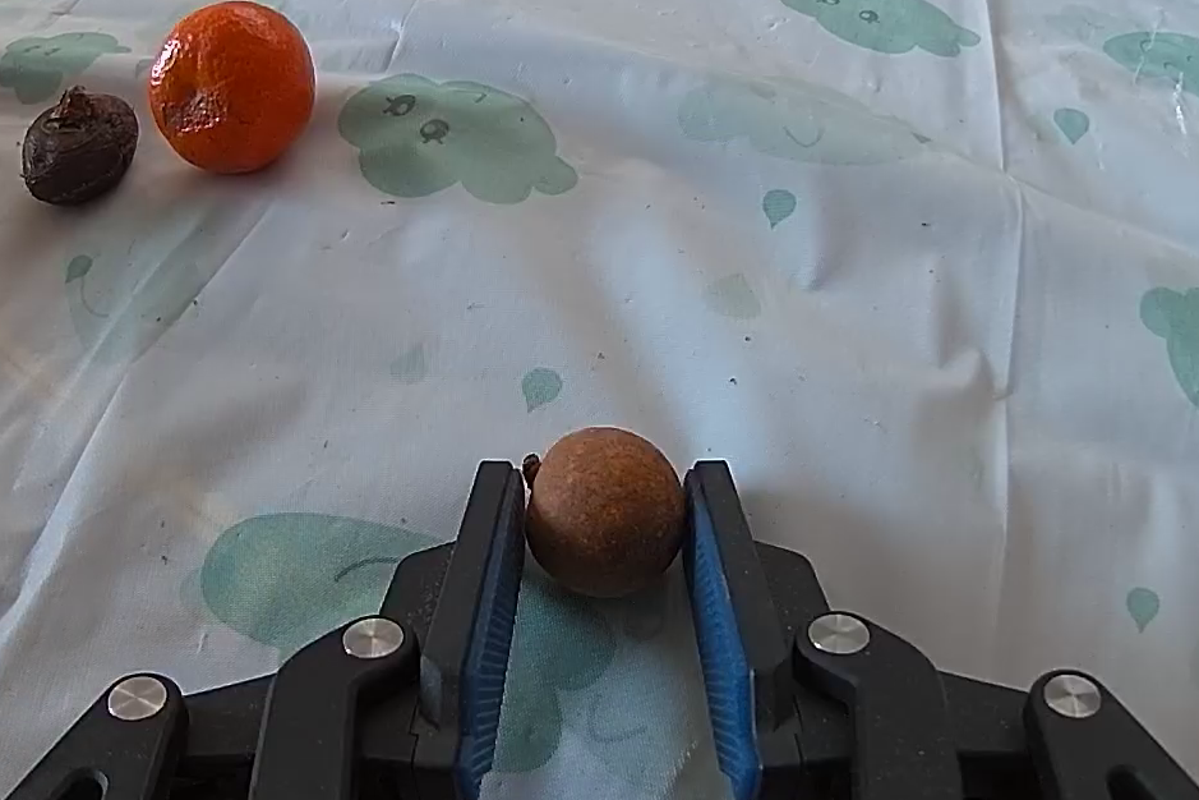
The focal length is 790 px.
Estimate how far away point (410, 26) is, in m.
0.218
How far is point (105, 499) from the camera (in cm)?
12.7
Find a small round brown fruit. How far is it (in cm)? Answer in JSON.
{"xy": [607, 490], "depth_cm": 10.9}
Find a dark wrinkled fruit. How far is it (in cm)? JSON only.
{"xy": [75, 150], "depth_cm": 17.0}
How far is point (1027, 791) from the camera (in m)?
0.060
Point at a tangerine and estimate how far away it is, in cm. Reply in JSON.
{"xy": [231, 74], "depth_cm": 16.2}
